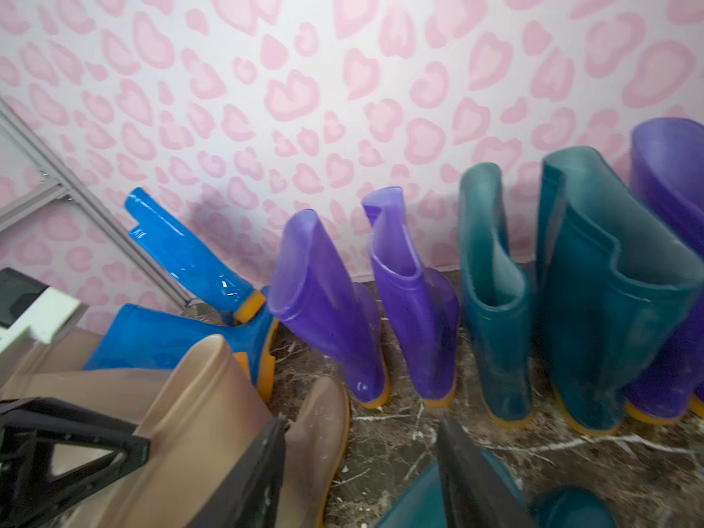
Input: Were the glossy dark teal rubber boot located at (488,272) exchanged with an item placed at the very middle of the picture, in which direction, right or left, would the item be carried?
Options: left | right
Output: right
Input: I want a half-size crop that includes the glossy dark teal rubber boot located at (488,272). Which half do I discard, right or left?
Options: left | right
Output: left
